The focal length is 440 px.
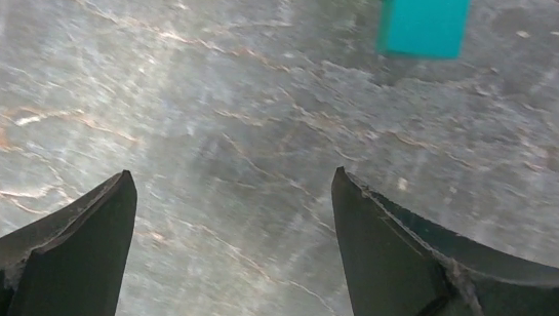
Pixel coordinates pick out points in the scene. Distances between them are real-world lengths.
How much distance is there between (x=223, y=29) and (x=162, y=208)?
83 mm

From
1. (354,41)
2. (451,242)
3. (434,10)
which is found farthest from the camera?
(354,41)

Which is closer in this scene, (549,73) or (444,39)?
(444,39)

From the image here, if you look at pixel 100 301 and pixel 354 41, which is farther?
pixel 354 41

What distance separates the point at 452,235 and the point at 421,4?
0.089 metres

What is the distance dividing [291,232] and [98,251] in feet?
0.337

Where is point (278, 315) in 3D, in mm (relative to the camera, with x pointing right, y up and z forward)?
(-1, -70, 204)

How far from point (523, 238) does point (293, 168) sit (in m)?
0.099

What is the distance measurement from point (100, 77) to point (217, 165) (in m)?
0.064

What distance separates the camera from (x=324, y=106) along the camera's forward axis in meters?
0.185

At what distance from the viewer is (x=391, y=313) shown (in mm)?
98

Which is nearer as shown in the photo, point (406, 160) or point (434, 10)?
point (434, 10)

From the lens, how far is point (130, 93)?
0.610ft

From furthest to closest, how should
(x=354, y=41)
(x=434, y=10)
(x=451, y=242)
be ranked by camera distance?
(x=354, y=41) → (x=434, y=10) → (x=451, y=242)

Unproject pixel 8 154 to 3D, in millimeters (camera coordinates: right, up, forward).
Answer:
(-125, 1, 193)

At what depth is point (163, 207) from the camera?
196 mm

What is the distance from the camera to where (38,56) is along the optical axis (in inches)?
7.23

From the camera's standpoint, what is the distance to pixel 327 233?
0.643ft

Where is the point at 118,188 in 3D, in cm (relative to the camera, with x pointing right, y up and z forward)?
(-4.6, -0.9, 12.2)

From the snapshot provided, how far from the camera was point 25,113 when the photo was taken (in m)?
0.189

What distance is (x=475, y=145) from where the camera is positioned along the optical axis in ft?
0.614

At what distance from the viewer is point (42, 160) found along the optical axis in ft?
0.633

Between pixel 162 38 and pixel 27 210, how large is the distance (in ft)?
0.338
